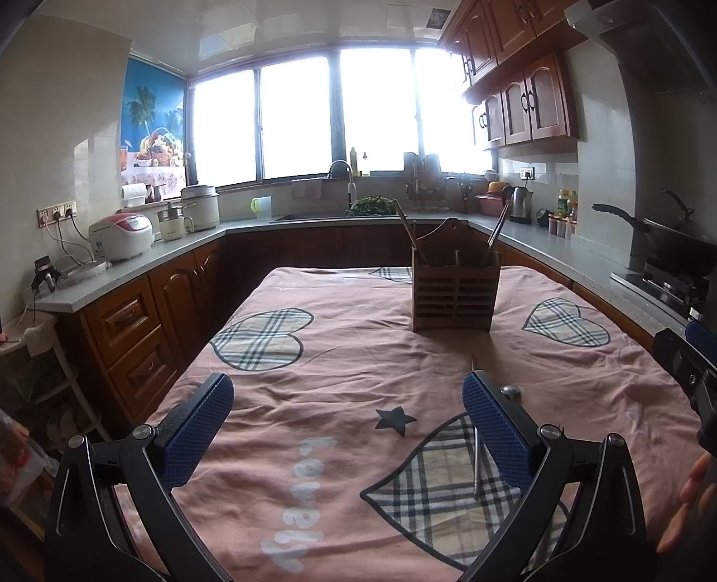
1. From the camera, how far is the spot at <357, 264> (centimeters)? Leave out the unit.
157.4
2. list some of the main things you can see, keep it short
wooden utensil holder, spoon, pink cloth, rice cooker, cabinets, wok, windows
3. Compute the norm of the vector from the spot at <357, 264> to the chopstick at <477, 462>. In centimeters, please. Leave out the unit.
140.0
4. Which one's further back, the spot at <225, 117> or the spot at <445, 472>?
spot at <225, 117>
5. How far back from the lens is the chopstick at <477, 462> (centimeters)? Leave out the unit.
21.5
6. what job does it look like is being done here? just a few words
probably sorting utensils into a holder
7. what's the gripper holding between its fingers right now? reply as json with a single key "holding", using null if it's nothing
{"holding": null}
